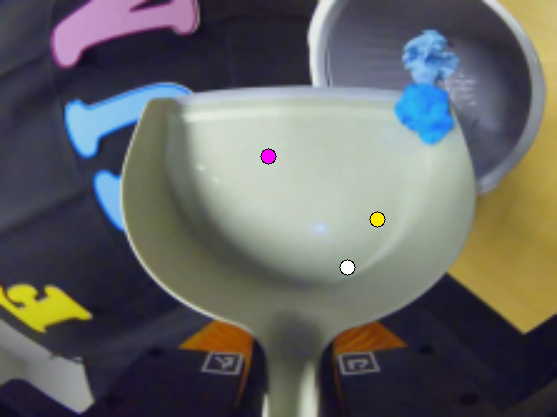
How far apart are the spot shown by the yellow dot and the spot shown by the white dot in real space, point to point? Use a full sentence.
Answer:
distance from the spot shown by the yellow dot to the spot shown by the white dot is roughly 4 centimetres
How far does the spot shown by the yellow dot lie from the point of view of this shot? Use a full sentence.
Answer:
The camera depth at the spot shown by the yellow dot is 15 centimetres.
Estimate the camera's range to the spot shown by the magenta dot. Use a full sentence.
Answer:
The photo places the spot shown by the magenta dot at a depth of 15 centimetres.
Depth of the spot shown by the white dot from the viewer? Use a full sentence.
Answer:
Relative to the camera, the spot shown by the white dot sits at a depth of 14 centimetres.
